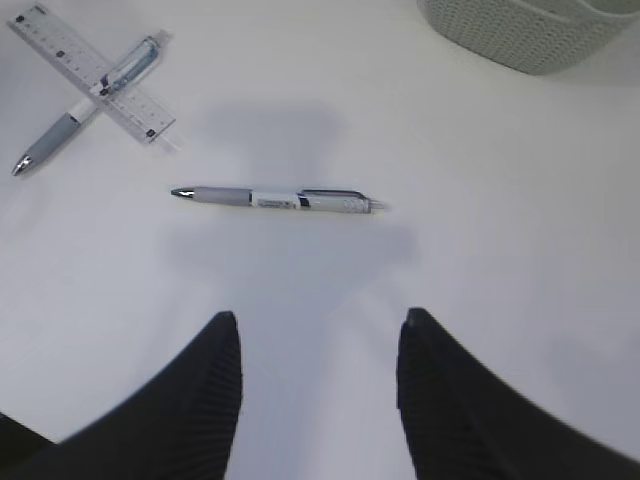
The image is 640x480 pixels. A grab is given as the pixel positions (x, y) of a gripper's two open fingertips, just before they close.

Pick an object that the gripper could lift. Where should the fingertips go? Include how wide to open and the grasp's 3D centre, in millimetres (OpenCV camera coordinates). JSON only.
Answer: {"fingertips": [[272, 223], [275, 180]], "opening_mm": 32, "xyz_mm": [-34, -14, 347]}

